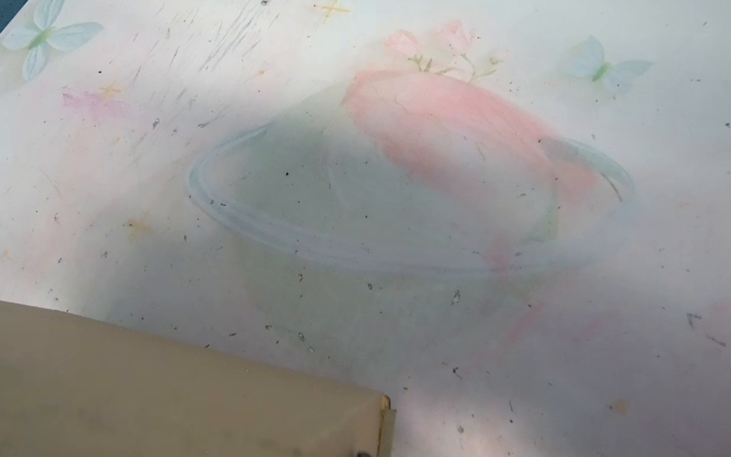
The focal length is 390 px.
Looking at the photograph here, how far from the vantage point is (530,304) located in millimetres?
225

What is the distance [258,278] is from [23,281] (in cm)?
18.4

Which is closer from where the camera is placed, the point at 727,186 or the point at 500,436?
the point at 500,436

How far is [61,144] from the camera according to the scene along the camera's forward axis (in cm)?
30.5

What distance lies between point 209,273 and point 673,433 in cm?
25.4

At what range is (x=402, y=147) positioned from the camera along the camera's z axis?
0.27 m

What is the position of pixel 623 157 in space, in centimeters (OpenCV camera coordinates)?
(14.6, -3.7, 25.6)

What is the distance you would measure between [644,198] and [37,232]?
1.336 ft

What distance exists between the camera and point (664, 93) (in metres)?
0.27

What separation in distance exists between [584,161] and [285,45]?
0.23m

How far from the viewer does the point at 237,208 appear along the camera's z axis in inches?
10.38

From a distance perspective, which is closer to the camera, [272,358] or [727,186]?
[272,358]

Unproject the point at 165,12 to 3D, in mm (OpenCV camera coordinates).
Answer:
(-189, -188, 355)

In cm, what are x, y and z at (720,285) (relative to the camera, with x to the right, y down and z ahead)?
(17.4, 2.7, 22.3)

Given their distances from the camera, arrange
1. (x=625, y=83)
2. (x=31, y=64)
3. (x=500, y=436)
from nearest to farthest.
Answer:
(x=500, y=436)
(x=625, y=83)
(x=31, y=64)

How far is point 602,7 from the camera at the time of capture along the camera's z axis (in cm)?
30.2

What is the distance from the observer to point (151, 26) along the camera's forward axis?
1.148 ft

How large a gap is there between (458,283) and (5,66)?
0.46m

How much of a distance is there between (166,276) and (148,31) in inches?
9.22

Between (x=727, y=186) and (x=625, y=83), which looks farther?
(x=625, y=83)

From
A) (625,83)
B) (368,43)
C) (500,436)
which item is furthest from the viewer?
(368,43)

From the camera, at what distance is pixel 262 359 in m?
0.22

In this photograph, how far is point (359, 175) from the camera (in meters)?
0.27
